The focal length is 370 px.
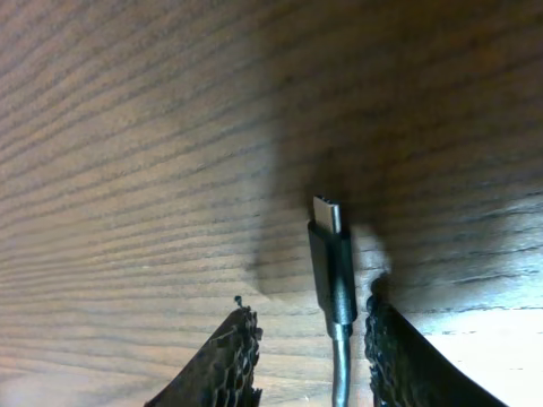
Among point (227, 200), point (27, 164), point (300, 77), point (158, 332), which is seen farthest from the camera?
point (158, 332)

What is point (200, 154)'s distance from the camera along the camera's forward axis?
8.8 cm

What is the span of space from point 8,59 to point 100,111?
2.7 cm

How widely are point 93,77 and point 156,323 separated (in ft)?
0.287

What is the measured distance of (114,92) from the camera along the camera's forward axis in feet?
0.288

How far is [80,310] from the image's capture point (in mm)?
152

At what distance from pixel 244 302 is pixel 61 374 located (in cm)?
14.6

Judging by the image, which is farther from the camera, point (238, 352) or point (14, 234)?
point (14, 234)

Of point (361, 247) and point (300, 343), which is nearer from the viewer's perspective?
point (361, 247)

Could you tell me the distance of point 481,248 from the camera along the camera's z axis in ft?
0.237

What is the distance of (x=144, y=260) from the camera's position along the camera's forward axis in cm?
11.8

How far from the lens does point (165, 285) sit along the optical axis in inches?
4.78

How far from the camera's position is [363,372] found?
108 millimetres

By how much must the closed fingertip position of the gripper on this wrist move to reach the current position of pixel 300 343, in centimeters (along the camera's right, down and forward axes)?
(0.1, 0.8, 1.7)

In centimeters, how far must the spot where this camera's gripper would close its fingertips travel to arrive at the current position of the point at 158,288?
5.4

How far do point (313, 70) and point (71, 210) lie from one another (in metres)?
0.091

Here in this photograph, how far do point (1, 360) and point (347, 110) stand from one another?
0.816 ft

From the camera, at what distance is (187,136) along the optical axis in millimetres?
86

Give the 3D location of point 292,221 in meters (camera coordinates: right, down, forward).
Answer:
(0.005, 0.004, 0.088)

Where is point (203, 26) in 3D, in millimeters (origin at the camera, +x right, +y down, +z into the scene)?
(-13, -34, 71)

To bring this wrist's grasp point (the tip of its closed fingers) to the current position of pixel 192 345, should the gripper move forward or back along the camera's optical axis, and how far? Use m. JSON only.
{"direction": "forward", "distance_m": 0.041}

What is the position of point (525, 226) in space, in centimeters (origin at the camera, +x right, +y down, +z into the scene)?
(4.9, 0.4, 6.6)

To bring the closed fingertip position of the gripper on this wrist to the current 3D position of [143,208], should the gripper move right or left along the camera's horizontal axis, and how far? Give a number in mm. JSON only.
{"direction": "left", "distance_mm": 43}

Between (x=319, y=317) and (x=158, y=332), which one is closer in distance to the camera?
(x=319, y=317)

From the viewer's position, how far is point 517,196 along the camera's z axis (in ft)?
0.210

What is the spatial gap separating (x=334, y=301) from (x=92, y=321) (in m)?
0.113

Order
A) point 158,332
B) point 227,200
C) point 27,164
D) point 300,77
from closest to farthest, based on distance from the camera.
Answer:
point 300,77 < point 227,200 < point 27,164 < point 158,332
